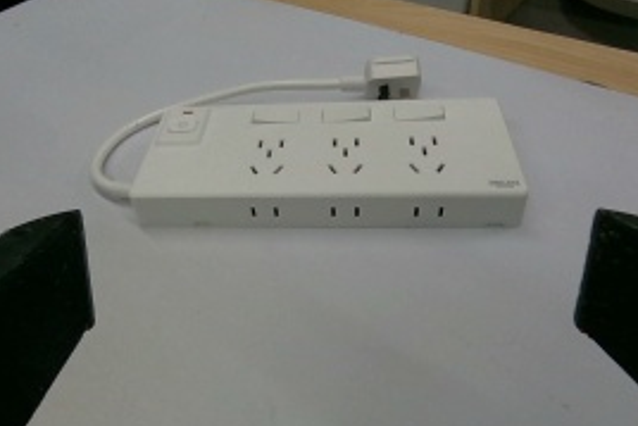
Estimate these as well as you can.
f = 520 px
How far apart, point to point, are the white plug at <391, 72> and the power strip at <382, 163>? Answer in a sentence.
The real-world distance between the white plug at <391, 72> and the power strip at <382, 163> is approximately 8.3 centimeters.

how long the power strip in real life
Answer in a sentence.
At full length, the power strip measures close to 20.9 centimeters.

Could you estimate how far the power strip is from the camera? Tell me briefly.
The depth of the power strip is 28.6 centimeters.

